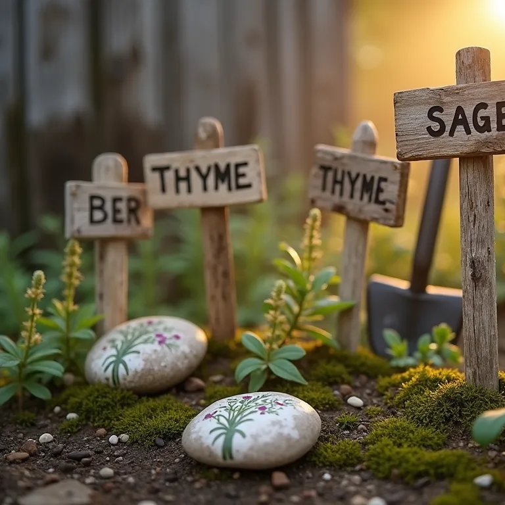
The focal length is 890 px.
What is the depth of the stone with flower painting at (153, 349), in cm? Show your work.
Edge pixels: (87, 355), (205, 354)
Physical size ≈ 12.3 cm
Size in pixels = √((205 - 87)² + (355 - 354)²) = 118 px
Depth = focal length × physical size / size in pixels = 890 × 12.3 / 118 = 92.8 cm
